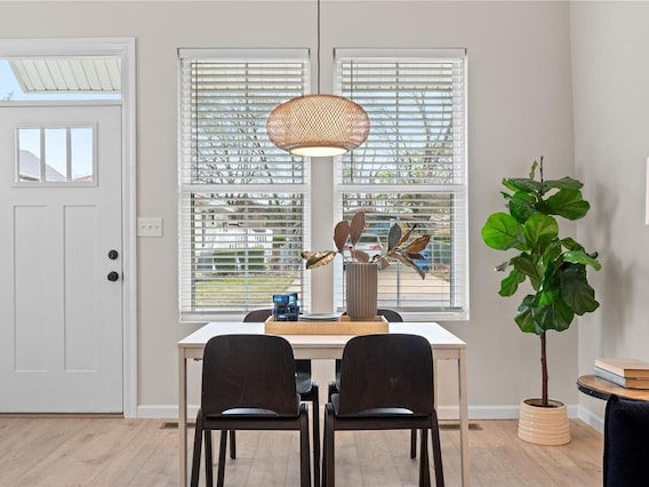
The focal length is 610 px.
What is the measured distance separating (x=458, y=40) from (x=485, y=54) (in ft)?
0.65

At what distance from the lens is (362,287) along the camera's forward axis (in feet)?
9.58

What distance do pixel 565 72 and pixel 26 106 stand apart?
363 cm

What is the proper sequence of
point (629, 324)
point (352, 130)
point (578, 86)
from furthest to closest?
point (578, 86) > point (629, 324) > point (352, 130)

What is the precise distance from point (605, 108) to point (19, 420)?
4194 millimetres

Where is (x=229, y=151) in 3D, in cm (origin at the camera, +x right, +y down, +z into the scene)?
(-64, -62, 415)

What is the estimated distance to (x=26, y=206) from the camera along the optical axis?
165 inches

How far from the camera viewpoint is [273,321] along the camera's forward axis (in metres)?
2.91

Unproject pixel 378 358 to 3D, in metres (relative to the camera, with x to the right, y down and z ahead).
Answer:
(0.21, 0.44, 2.36)

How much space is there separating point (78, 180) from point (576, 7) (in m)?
3.49

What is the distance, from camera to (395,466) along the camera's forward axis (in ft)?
10.3

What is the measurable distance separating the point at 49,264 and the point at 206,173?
1.22 m

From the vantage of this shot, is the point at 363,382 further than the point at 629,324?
No

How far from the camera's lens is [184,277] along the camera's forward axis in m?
4.15

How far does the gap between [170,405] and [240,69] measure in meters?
2.29

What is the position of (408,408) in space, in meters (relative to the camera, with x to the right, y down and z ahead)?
(0.33, 0.65, 2.40)

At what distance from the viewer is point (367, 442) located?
3.52 metres

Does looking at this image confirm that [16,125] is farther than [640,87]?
Yes

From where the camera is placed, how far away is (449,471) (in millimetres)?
3068

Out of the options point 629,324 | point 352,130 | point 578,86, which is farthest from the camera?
point 578,86

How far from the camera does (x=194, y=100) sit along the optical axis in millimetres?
4155

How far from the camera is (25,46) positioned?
4136 mm
